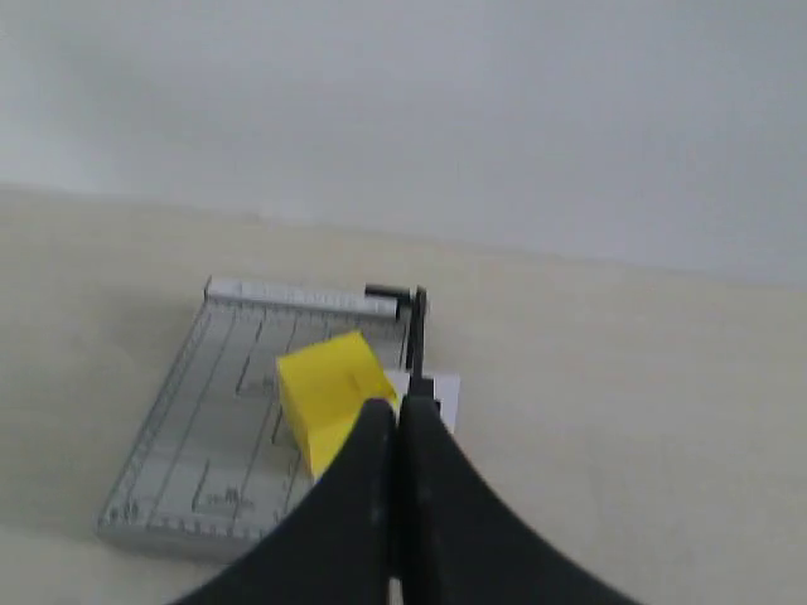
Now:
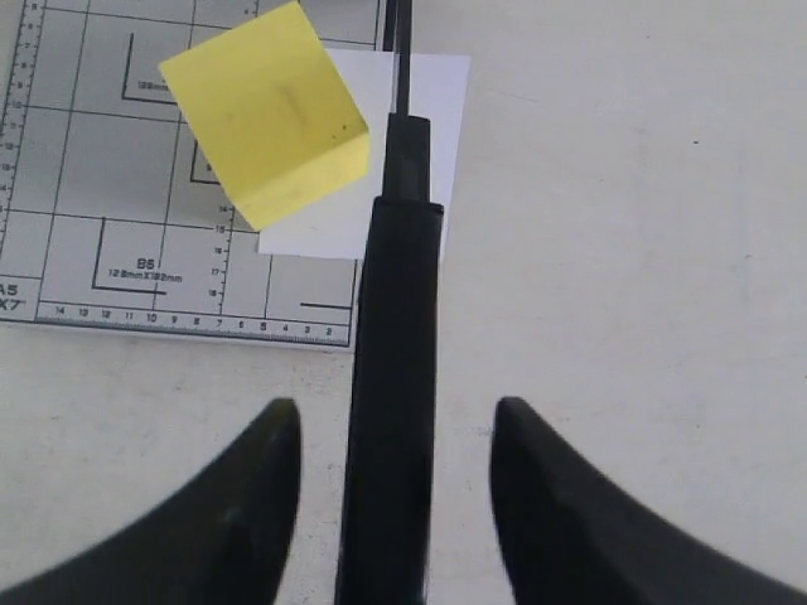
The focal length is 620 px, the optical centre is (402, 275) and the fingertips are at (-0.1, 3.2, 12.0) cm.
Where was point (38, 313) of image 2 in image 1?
[149, 522]
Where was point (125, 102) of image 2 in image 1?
[237, 396]
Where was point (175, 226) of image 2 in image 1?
[257, 470]
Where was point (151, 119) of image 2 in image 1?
[252, 405]
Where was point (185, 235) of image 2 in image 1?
[263, 475]
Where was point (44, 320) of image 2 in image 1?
[152, 527]
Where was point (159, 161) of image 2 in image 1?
[252, 429]
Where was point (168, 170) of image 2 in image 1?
[258, 435]
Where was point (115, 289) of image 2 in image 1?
[207, 510]
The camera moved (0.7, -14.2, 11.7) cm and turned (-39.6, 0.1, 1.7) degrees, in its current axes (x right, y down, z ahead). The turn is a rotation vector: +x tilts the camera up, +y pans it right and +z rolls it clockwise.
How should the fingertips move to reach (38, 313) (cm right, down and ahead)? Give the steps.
Same point in image 1: (149, 522)
Lens distortion: small
Corrected for the turn = (149, 522) rotated by (39.6, -0.1, -1.7) degrees = (155, 83)
Shift in y = 83 - 313 = -230 px
Pixels from centre = 83 - 275 = -192 px
Depth = (focal length * move down - pixels from centre * move ahead) / shift = (620 * (-14.2) - (-192) * 11.7) / (-230) = (-8804 - (-2246.4)) / (-230) = -6557.6 / (-230) = 28.5 cm
Right of the camera: about -16.5 cm
Down from the camera: about 1.7 cm
Offset = (right, down, depth) - fingertips = (-16.5, 1.7, 28.5) - (-0.1, 3.2, 12.0) = (-16.4, -1.5, 16.5) cm
Between the fingers? no
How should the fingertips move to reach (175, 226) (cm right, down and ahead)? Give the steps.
Same point in image 1: (257, 470)
Lens distortion: small
Corrected for the turn = (257, 470) rotated by (39.6, -0.1, -1.7) degrees = (251, 27)
Shift in y = 27 - 226 = -199 px
Pixels from centre = 27 - 275 = -248 px
Depth = (focal length * move down - pixels from centre * move ahead) / shift = (620 * (-14.2) - (-248) * 11.7) / (-199) = (-8804 - (-2901.6)) / (-199) = -5902.4 / (-199) = 29.7 cm
Right of the camera = (x - centre x) * depth / focal length = (175 - 402) * 29.7 / 620 = -10.9 cm
Down from the camera = (y - centre y) * depth / focal length = (226 - 275) * 29.7 / 620 = -2.3 cm
Offset = (right, down, depth) - fingertips = (-10.9, -2.3, 29.7) - (-0.1, 3.2, 12.0) = (-10.8, -5.5, 17.7) cm
Between the fingers? no
